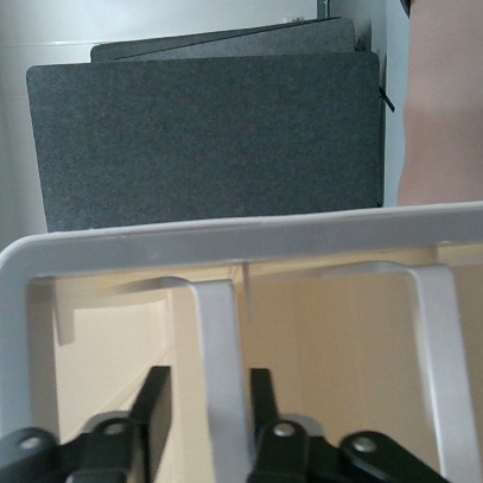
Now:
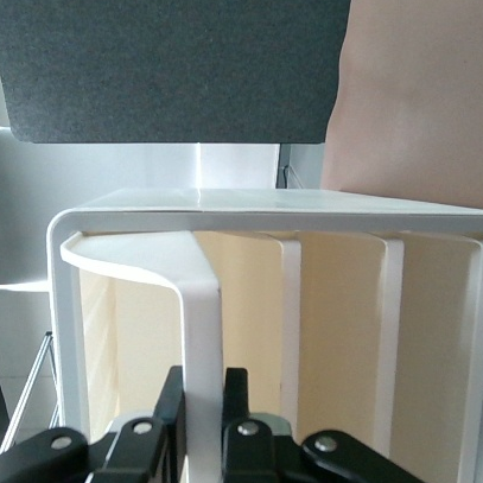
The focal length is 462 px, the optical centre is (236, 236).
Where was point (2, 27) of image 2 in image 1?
[49, 167]
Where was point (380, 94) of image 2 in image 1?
[471, 123]
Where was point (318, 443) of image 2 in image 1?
on the gripper
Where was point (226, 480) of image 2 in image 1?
on the gripper
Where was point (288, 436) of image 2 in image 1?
on the gripper
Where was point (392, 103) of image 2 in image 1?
out of view
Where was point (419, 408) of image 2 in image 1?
out of view
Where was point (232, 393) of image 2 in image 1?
on the gripper
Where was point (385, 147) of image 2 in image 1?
out of view
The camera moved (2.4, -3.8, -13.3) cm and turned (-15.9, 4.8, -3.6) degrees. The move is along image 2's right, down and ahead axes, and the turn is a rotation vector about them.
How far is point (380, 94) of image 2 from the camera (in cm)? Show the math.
Match in image 1: (471, 123)
Lens distortion: small
Corrected for the turn = (471, 123) rotated by (15.9, -4.8, 3.6) degrees = (458, -3)
Disparity in y = -3 - 94 = -97 px
Pixels from centre = -3 - 236 = -239 px
Depth = (focal length × move down - pixels from centre × move ahead) / disparity = (462 × (-3.8) - (-239) × (-13.3)) / (-97) = (-1755.6 - 3178.7) / (-97) = -4934.3 / (-97) = 50.9 cm
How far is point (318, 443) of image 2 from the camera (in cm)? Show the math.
Match in image 1: it moves with the camera, so can't triangulate
Depth by eye ≈ 11.1 cm
